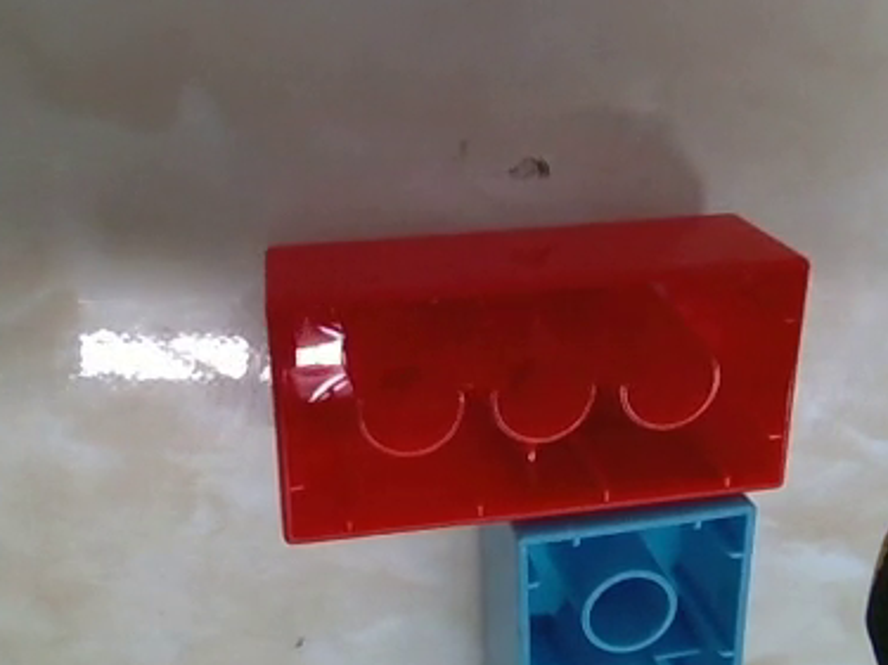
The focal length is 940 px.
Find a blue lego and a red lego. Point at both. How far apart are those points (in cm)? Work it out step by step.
Blue lego: at (616, 614), depth ≈ 12.7 cm
Red lego: at (586, 367), depth ≈ 11.4 cm
Difference across the image ≈ 3.7 cm
Depth difference = 12.7 - 11.4 = 1.3 cm
Distance = √(difference across the image² + depth difference²) = √(3.7² + 1.3²) = 3.9 cm
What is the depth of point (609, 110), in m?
0.125
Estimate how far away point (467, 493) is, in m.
0.115
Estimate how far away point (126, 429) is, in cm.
12.8
